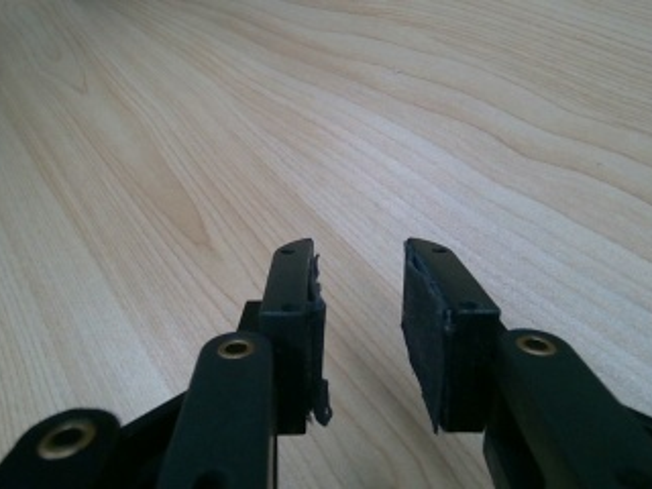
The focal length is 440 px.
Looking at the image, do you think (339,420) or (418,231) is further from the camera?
(418,231)

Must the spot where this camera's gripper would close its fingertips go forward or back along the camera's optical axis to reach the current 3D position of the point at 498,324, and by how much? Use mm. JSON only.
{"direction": "back", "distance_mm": 41}

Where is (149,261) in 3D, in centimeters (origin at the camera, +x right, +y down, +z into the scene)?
(-6.8, 0.7, 17.1)

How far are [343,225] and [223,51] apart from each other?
0.135 meters

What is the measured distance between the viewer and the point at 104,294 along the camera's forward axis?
0.167 metres

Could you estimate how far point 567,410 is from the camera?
55 mm

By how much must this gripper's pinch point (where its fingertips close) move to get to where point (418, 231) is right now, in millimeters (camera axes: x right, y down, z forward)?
(24, -11, 41)

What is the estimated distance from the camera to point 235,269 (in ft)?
0.528

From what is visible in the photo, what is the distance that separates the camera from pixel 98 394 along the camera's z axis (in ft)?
0.479

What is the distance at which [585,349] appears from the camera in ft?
0.404

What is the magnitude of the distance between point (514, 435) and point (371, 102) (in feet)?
0.506

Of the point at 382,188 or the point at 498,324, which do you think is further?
the point at 382,188

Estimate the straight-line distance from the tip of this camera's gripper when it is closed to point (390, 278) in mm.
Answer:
37

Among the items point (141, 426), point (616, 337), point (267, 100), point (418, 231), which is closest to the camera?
point (141, 426)

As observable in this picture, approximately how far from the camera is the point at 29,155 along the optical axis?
22.2 centimetres

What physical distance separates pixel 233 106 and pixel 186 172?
4.1 cm

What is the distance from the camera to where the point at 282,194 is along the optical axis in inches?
6.88

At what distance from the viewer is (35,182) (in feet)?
0.690

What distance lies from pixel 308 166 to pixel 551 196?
3.54 inches

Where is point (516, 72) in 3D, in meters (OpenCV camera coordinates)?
(0.079, -0.071, 0.183)

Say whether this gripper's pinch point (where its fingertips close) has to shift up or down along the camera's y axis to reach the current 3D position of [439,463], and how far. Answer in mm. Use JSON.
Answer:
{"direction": "down", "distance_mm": 51}

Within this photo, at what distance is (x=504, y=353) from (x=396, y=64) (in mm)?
166

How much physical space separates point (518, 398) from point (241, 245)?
0.122m

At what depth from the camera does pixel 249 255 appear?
6.41 inches

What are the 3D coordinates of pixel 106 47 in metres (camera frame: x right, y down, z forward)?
(-0.131, -0.118, 0.262)

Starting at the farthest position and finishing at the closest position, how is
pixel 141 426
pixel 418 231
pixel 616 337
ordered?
pixel 418 231 → pixel 616 337 → pixel 141 426

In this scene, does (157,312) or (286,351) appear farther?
(157,312)
